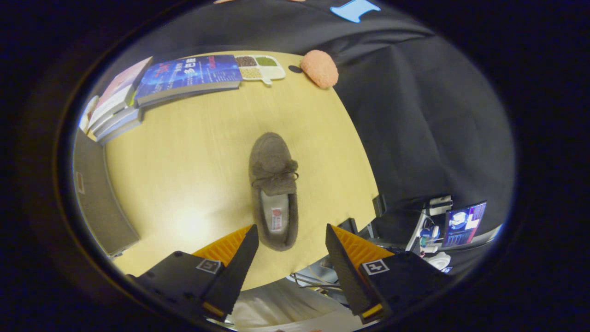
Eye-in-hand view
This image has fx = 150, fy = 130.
Query: Distance of the surface at 369,165 from the lens?
[A] 18.9 in
[B] 40.3 in
Result: A
Query: From the camera, how far is the surface at 319,170?
[A] 9.5 in
[B] 22.3 in
[C] 14.6 in
Result: C
Query: I'm trying to figure out if the surface at 380,196 or the surface at 180,167 is closer to the camera. Which?
[A] the surface at 380,196
[B] the surface at 180,167
Result: B
Query: Camera distance of the surface at 374,250?
[A] 3.4 in
[B] 5.0 in
Result: A
Query: how far the surface at 319,170 from the surface at 380,196
[A] 17.6 in
[B] 30.3 in
[C] 52.0 in
[D] 10.2 in
Result: D
